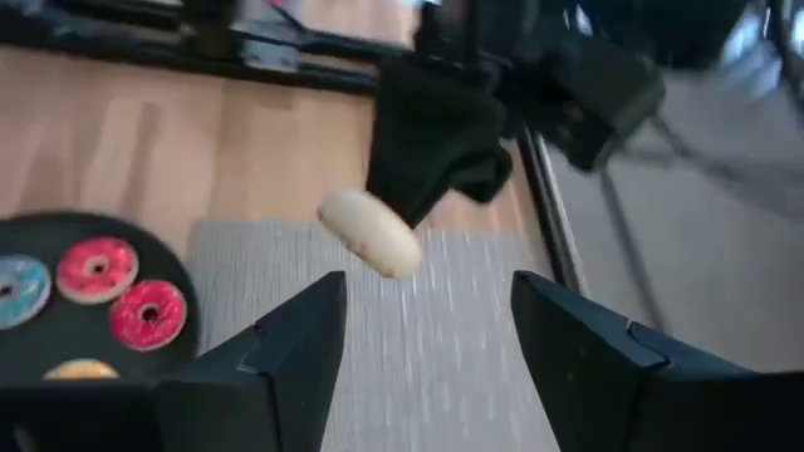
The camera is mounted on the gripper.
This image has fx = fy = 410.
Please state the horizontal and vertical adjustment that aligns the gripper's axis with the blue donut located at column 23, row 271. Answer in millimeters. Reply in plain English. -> In the gripper frame, pointing the fingers straight at the blue donut located at column 23, row 271 calls for a shift of 277 millimeters left and 75 millimeters down.
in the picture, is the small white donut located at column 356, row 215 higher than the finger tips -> Yes.
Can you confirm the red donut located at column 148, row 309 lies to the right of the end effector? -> No
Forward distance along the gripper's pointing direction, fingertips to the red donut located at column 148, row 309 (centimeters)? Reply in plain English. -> Measured along the approach axis, the fingertips are short of the red donut located at column 148, row 309 by 16.6 centimeters.
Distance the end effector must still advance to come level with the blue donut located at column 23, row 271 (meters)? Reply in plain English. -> The approach depth from the fingertips to the blue donut located at column 23, row 271 is about 0.160 meters.
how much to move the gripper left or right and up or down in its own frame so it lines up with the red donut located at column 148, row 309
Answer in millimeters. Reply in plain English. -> To center the red donut located at column 148, row 309 on the tool axis, the gripper moves 199 millimeters left and 109 millimeters down.
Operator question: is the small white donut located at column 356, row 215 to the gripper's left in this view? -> Yes
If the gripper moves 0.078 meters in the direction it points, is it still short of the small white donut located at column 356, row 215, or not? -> No
